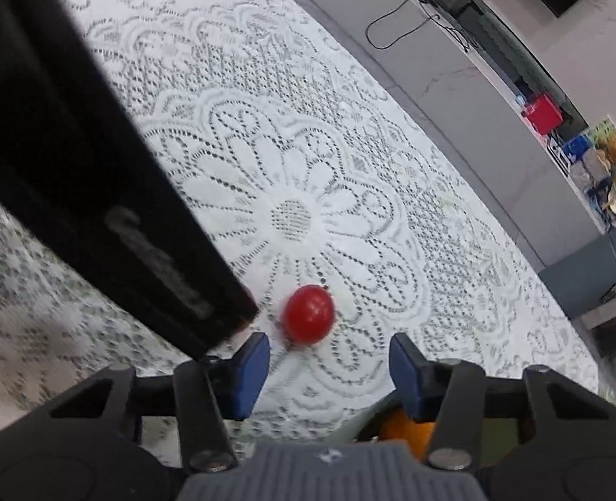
By my estimate, point [470, 218] is 44 cm from the camera.
From where the picture was taken, point [254, 266] is about 24 cm away.
From where the picture was taken, point [384, 71] is about 157 cm away.
From the lens, point [359, 52] is about 153 cm away.
From the lens, point [263, 96] is about 34 cm away.
Point [140, 116] has a depth from the camera of 25 cm.
